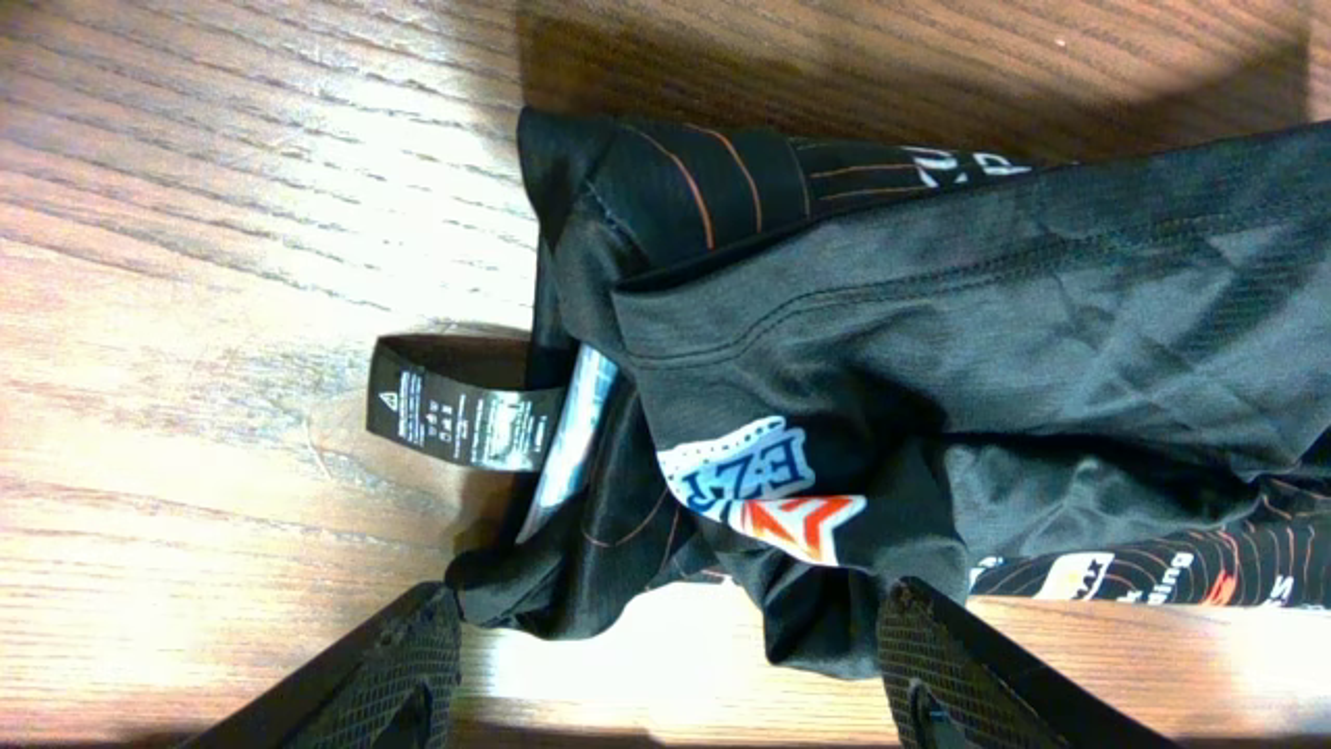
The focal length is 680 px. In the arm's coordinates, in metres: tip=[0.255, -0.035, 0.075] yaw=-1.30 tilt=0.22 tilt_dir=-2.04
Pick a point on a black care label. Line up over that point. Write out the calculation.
Black care label: at (473, 425)
Where the gripper would land: (610, 309)
Offset right in the image ≈ -0.036 m
Offset up in the image ≈ -0.024 m
Image right, in the arm's axes = (cos(yaw), sin(yaw)) = (cos(-1.30), sin(-1.30)) = (0.267, -0.964)
Image up, in the arm's axes = (-sin(yaw), cos(yaw)) = (0.964, 0.267)
Move = offset right · image right + offset up · image up = -0.036 · (0.267, -0.964) + (-0.024) · (0.964, 0.267) = (-0.033, 0.028) m
Target = tip + move = (0.255, -0.035) + (-0.033, 0.028) = (0.222, -0.007) m
Length of the move = √((-0.033)² + 0.028²) = 0.043 m
Lined up before moving (within 0.02 m)? 0.043 ≥ 0.02, so no
